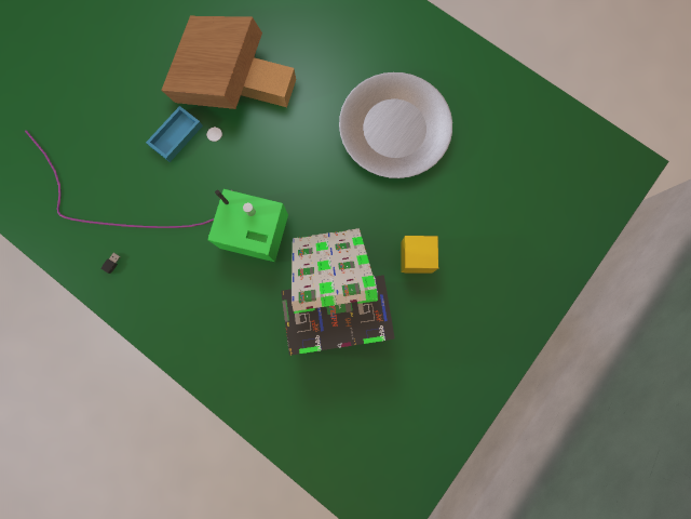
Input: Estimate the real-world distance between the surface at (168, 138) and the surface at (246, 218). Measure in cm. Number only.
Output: 21.6
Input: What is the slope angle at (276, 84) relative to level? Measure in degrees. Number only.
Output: 0
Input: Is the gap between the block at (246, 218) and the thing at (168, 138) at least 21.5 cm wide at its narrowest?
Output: no
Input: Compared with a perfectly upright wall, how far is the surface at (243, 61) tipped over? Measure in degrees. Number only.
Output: 18
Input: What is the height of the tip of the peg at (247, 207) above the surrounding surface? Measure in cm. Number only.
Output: 2.2
